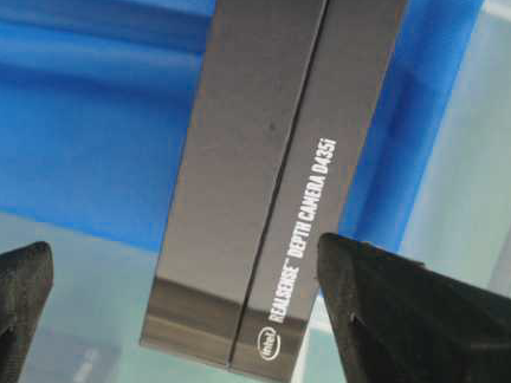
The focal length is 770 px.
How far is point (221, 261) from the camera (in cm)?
24.1
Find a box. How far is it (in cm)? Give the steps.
Pixel: (282, 140)
Opposite edges: (192, 115), (354, 163)
Apparent span = √((354 - 192)² + (163 - 115)²) = 169 px
Physical span ≈ 5.0 cm
Depth = focal length · physical span / apparent span = 770 · 5.0 / 169 = 22.8 cm
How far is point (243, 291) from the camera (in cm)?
24.3
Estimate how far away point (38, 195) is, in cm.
34.3
